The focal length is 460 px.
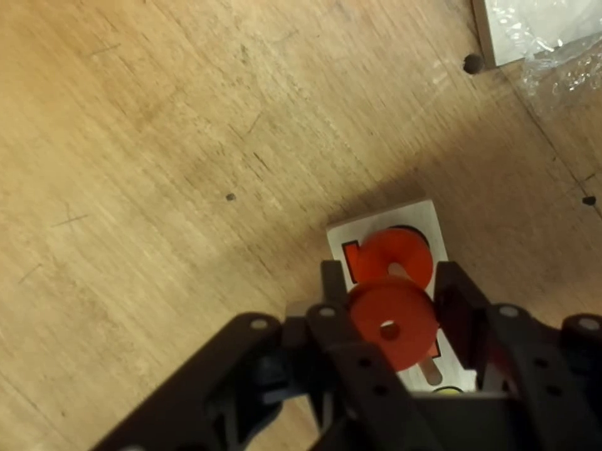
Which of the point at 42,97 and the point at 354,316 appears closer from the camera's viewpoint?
the point at 354,316

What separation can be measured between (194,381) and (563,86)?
0.679 ft

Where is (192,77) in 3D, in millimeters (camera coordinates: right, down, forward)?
(-52, -71, 222)

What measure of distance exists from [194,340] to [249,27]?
6.39 inches

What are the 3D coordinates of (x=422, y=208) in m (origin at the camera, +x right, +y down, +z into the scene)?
(0.059, -0.008, 0.224)

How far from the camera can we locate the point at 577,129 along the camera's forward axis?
221 mm

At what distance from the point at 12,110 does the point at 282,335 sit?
0.192 m

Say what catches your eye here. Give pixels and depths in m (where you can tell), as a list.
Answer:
- clear plastic wrapper (573, 71)
- flat pale slab (538, 22): 0.187 m

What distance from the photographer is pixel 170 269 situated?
0.242m

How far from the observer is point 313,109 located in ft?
0.733

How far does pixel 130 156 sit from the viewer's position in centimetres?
23.0

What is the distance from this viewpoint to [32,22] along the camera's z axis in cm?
21.9

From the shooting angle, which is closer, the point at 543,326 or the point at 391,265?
the point at 543,326

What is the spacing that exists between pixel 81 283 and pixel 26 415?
8.7 centimetres

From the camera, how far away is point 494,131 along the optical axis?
0.731 ft

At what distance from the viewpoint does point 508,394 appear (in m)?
0.096

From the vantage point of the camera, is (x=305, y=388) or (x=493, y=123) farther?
(x=493, y=123)

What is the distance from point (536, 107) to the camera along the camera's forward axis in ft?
0.720
